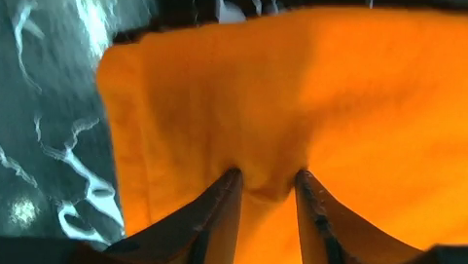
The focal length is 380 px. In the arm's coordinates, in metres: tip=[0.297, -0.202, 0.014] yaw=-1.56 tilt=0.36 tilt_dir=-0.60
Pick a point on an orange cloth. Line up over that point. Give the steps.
Orange cloth: at (435, 120)
Going straight down, the gripper lands at: (264, 178)
Gap right in the picture ≈ 0.065 m
Gap up in the picture ≈ 0.022 m
Picture right, in the arm's axes = (cos(yaw), sin(yaw)) = (cos(-1.56), sin(-1.56)) = (0.011, -1.000)
Picture up, in the arm's axes = (-sin(yaw), cos(yaw)) = (1.000, 0.011)
Move = gap right × picture right + gap up × picture up = 0.065 × (0.011, -1.000) + 0.022 × (1.000, 0.011) = (0.023, -0.065) m
New position = tip + move = (0.297, -0.202) + (0.023, -0.065) = (0.320, -0.267) m
Length of the move = √(0.023² + (-0.065)²) = 0.069 m
Lined up before moving (within 0.02 m)? 0.069 ≥ 0.02, so no
